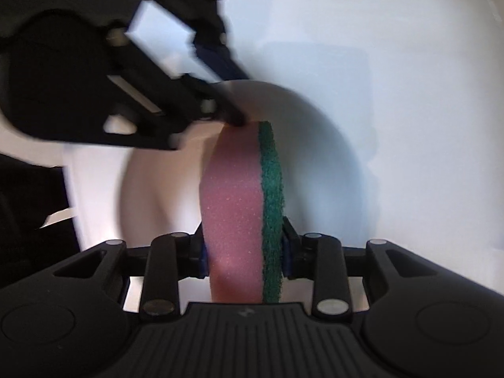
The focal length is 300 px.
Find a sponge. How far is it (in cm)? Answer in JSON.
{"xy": [242, 183], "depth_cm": 10.4}
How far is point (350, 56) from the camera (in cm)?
26.9
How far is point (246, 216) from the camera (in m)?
0.10
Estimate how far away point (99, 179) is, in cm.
23.4
